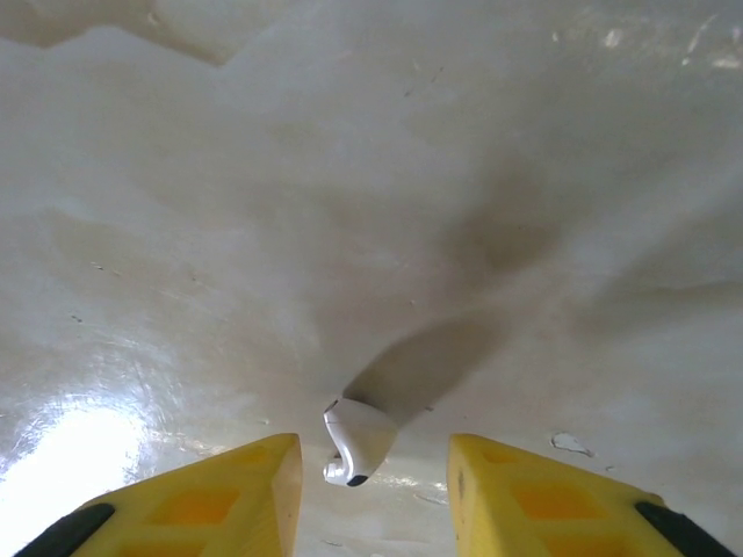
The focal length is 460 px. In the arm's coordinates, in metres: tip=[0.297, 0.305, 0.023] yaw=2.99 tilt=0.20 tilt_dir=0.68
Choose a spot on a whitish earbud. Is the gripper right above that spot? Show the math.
Whitish earbud: at (356, 439)
Where the gripper would land: (378, 430)
Error right in the image ≈ -0.004 m
Error up in the image ≈ -0.002 m
Image right, in the arm's axes = (cos(yaw), sin(yaw)) = (cos(2.99), sin(2.99)) = (-0.989, 0.151)
Image up, in the arm's axes = (-sin(yaw), cos(yaw)) = (-0.151, -0.989)
Move = error right × image right + error up × image up = -0.004 × (-0.989, 0.151) + (-0.002) × (-0.151, -0.989) = (0.004, 0.001) m
Goal = tip + move = (0.297, 0.305) + (0.004, 0.001) = (0.301, 0.306) m
Length of the move = √(0.004² + 0.001²) = 0.004 m
Lined up (within 0.02 m)? 0.004 < 0.02, so yes
